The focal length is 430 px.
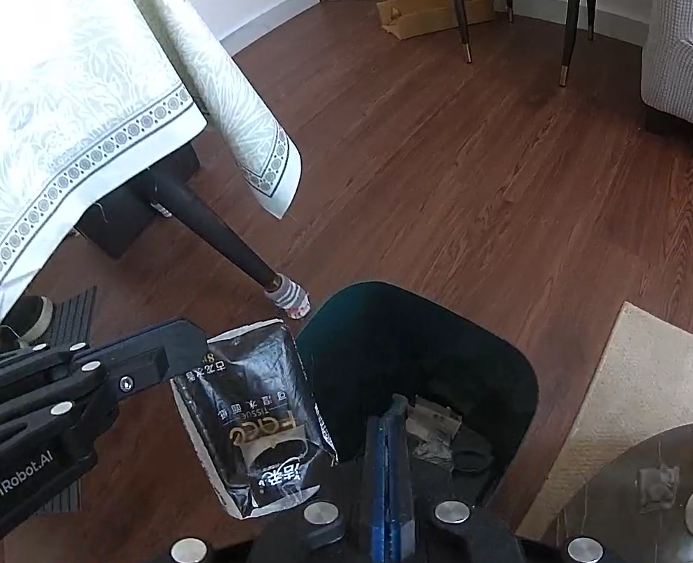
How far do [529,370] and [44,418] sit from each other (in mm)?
332

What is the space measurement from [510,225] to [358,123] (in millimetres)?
510

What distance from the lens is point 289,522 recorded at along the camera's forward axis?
0.07m

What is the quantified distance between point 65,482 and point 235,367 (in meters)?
0.09

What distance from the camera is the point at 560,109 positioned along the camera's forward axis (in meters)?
0.91

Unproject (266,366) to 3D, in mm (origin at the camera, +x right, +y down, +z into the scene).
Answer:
(-33, 34, 171)

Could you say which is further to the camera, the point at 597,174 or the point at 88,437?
the point at 597,174

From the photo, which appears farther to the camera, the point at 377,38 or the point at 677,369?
the point at 377,38

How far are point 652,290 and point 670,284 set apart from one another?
0.142 ft

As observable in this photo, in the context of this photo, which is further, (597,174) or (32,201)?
(597,174)

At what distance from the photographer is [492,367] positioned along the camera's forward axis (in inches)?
15.49

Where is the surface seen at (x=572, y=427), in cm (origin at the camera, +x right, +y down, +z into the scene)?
(32.0, 20.4, 52.1)

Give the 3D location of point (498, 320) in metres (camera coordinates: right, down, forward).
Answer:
(0.241, 0.060, 0.651)

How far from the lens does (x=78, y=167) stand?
32.0 centimetres

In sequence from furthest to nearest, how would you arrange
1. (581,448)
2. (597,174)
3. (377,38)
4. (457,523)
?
(377,38), (597,174), (581,448), (457,523)

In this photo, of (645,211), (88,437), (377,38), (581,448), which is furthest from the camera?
(377,38)

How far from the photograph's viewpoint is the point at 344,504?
0.08 meters

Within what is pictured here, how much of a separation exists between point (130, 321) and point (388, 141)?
72.1 cm

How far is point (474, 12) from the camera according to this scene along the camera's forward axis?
48.94 inches

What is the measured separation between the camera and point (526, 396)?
0.34 m

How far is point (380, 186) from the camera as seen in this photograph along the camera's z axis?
891 millimetres

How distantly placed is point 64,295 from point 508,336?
112.2 cm

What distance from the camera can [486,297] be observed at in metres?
0.68
